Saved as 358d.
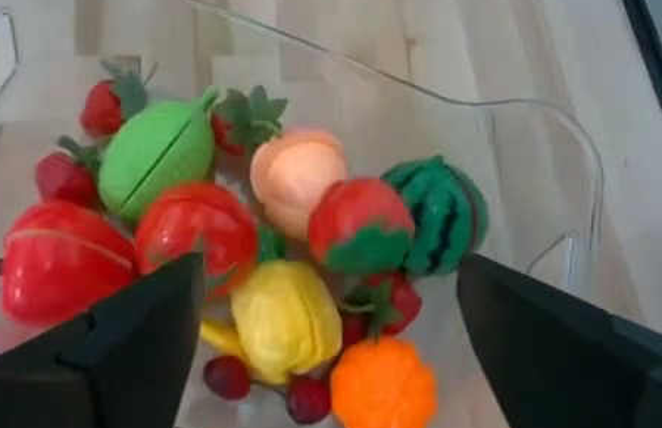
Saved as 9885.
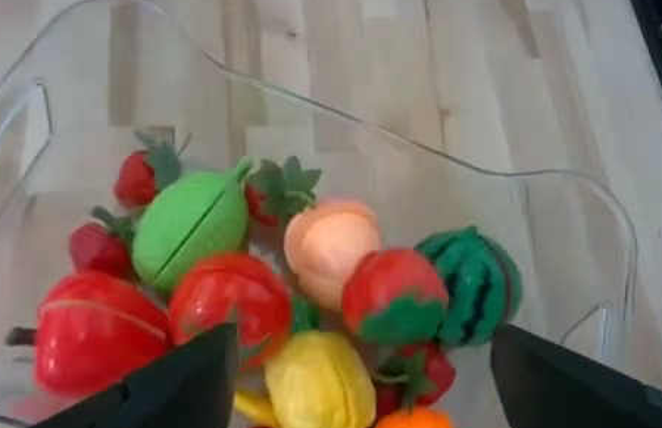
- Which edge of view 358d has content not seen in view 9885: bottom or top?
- bottom
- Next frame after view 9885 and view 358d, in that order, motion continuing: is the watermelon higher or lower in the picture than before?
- higher
